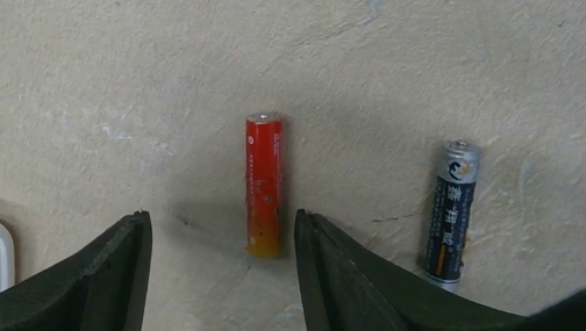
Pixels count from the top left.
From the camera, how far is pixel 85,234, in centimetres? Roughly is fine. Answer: about 17 centimetres
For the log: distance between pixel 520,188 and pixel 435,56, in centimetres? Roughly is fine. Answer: about 4 centimetres
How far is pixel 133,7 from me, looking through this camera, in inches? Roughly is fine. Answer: about 6 inches
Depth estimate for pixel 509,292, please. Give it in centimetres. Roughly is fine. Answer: about 16 centimetres
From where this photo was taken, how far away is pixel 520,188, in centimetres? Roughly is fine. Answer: about 15 centimetres
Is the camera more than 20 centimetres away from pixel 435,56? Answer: nope
